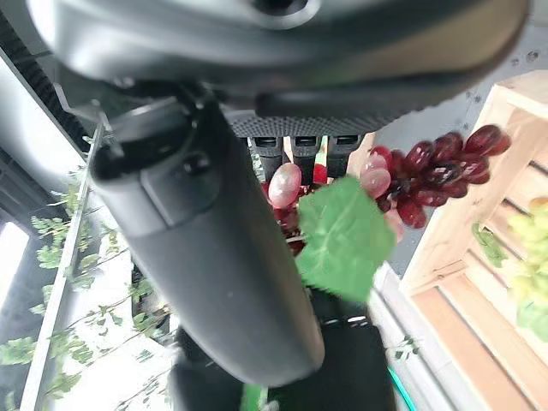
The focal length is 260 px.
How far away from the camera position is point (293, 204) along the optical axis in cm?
14.8

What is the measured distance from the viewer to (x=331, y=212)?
14.1 cm

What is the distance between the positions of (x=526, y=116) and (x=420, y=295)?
363mm

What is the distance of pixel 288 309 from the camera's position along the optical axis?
2.43 inches

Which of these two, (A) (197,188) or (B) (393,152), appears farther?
(B) (393,152)

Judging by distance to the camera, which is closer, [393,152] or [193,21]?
[193,21]

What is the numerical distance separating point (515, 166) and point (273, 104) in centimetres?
38.6

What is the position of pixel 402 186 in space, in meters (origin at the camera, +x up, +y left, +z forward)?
(0.015, -0.078, 0.155)

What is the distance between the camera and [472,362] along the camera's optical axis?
0.42 metres

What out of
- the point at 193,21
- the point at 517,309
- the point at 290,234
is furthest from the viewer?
the point at 517,309

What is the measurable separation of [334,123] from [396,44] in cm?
3.1

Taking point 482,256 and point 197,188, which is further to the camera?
point 482,256

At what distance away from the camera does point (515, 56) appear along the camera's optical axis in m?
0.31

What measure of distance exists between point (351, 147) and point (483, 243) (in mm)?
428

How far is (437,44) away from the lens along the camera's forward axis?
0.142 feet

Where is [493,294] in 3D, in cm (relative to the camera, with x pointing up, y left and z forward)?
(-14.6, -38.7, 44.8)

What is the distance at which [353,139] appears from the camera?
0.363 ft

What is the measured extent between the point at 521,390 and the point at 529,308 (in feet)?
0.48

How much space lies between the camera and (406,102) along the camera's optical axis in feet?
0.18

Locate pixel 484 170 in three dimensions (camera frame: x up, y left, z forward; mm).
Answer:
(24, -124, 151)

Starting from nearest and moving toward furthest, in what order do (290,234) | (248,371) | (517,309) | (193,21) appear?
(193,21)
(248,371)
(290,234)
(517,309)

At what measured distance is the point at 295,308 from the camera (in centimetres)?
6.4

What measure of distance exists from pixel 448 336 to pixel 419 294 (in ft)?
0.26
